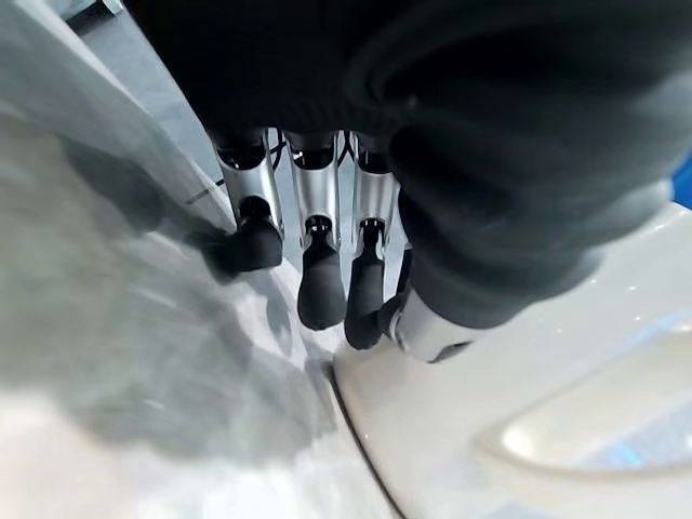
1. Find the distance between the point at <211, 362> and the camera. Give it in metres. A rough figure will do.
0.08 metres
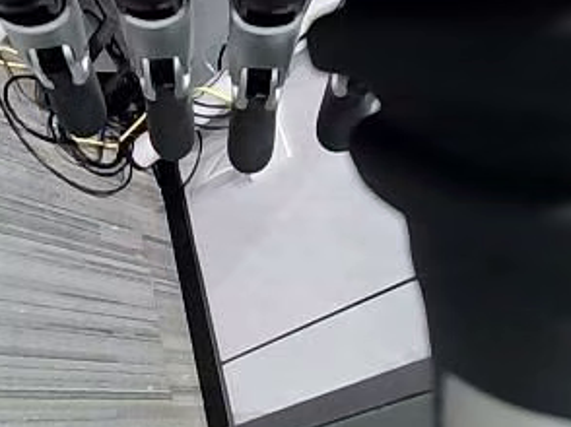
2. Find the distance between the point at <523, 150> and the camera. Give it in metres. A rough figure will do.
0.06 metres
